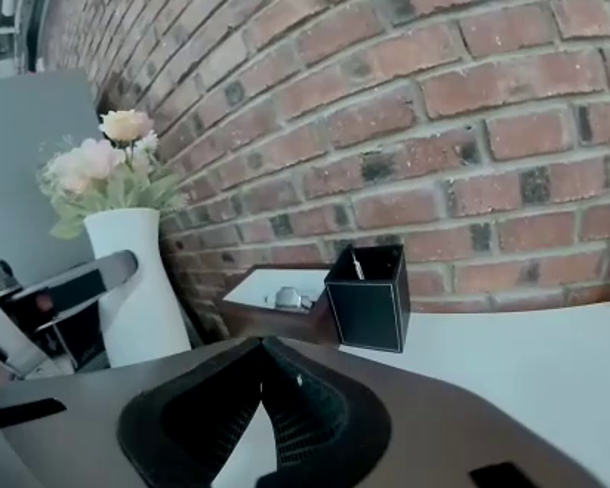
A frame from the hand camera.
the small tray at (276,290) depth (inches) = 15
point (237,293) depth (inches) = 15
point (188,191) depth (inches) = 18
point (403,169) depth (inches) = 10
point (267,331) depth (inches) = 13
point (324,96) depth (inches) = 10
